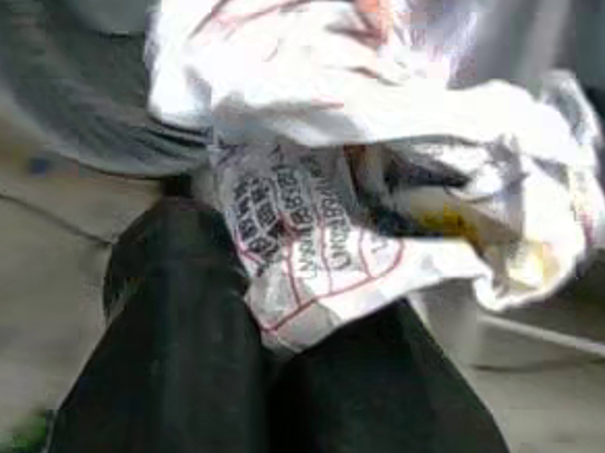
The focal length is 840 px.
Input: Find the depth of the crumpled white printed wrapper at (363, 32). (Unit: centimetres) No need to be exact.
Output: Somewhere near 7 cm.
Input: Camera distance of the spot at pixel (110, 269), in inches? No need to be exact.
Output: 3 in, roughly.
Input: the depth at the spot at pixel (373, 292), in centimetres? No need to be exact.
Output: The spot at pixel (373, 292) sits about 7 cm away.
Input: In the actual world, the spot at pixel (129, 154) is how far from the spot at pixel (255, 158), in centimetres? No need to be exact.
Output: Close to 47 cm.
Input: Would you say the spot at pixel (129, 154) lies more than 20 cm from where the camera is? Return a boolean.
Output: true
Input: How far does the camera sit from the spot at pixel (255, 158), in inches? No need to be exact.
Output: It's 3 in away.
